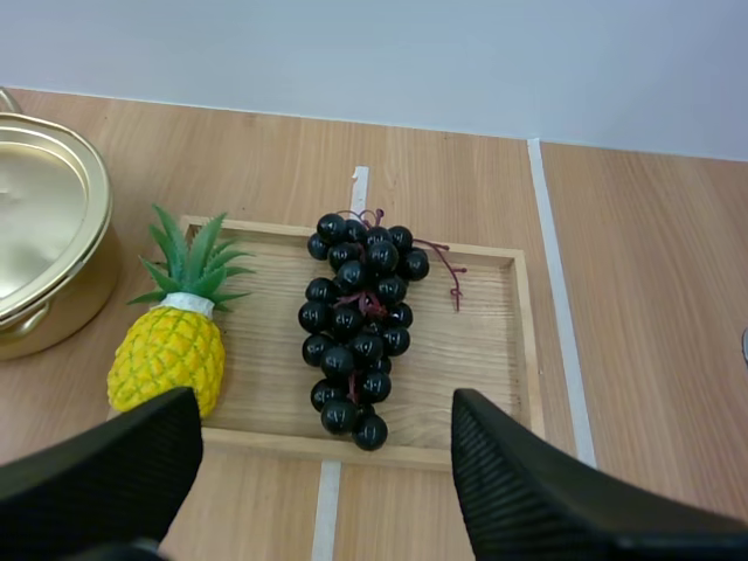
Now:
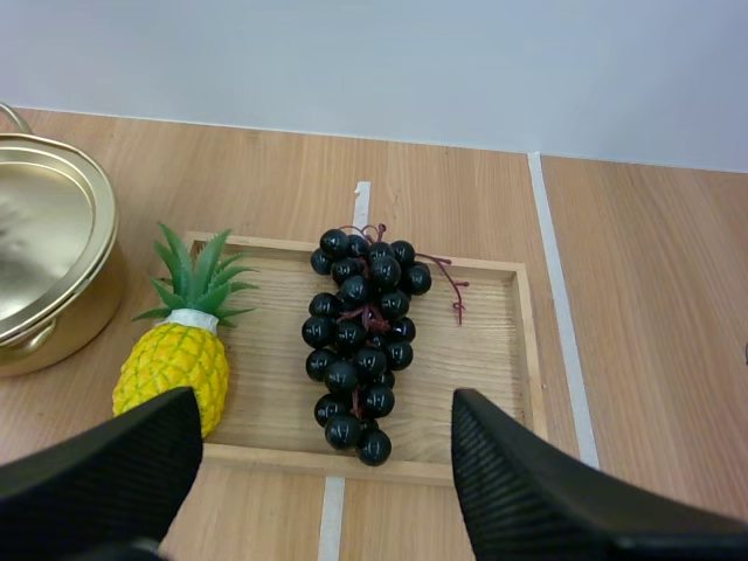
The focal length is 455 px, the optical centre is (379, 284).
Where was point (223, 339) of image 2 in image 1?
[219, 323]
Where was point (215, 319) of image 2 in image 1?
[211, 303]
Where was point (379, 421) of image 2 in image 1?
[375, 406]
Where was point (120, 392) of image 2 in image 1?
[115, 375]
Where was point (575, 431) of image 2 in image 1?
[571, 418]
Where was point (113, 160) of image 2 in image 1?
[107, 142]
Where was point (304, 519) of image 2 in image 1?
[300, 503]
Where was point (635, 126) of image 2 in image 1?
[636, 113]
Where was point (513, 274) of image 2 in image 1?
[511, 260]
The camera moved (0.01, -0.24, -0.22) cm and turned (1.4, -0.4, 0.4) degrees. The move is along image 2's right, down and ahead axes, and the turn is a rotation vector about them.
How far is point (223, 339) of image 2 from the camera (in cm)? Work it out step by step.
In image 1: (219, 323)
Lens distortion: small
With the camera's turn undone = (219, 323) rotated by (-1.4, 0.4, -0.4) degrees = (222, 335)
Disparity in y = 335 - 339 = -4 px, too small to triangulate
Depth ~ 31.7 cm
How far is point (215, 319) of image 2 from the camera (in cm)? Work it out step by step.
In image 1: (211, 303)
Lens distortion: small
With the camera's turn undone = (211, 303) rotated by (-1.4, 0.4, -0.4) degrees = (215, 315)
Disparity in y = 315 - 319 = -4 px, too small to triangulate
Depth ~ 28.3 cm
